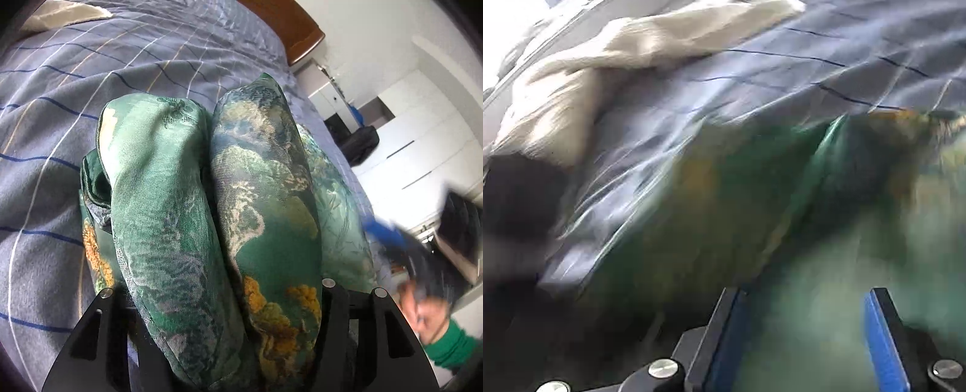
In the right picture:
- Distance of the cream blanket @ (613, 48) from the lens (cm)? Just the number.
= 52.5
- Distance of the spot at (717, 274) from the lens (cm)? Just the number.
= 18.2
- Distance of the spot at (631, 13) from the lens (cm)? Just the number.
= 168.0
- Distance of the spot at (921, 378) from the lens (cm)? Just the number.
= 6.8
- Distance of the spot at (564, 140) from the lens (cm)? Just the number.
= 47.3
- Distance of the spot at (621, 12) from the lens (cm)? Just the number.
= 164.9
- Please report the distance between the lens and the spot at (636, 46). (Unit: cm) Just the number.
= 51.0
